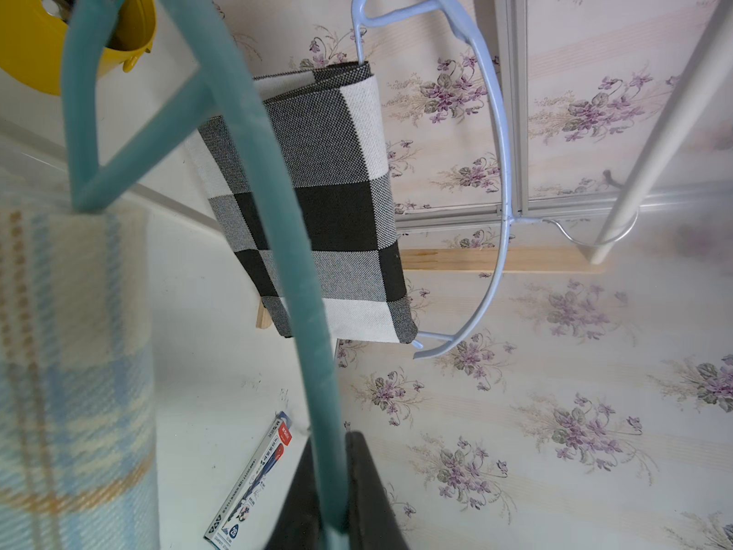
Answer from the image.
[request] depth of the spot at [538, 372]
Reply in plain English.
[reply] About 66.2 centimeters from the camera.
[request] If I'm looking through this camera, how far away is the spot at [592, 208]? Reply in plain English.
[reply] Estimated at 69.2 centimeters.
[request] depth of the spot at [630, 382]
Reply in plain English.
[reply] Close to 60.5 centimeters.
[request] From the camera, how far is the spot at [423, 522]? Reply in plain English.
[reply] 65.3 centimeters or so.
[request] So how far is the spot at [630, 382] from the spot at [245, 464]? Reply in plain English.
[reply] I get 68.7 centimeters.
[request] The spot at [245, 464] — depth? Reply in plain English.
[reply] Approximately 48.6 centimeters.
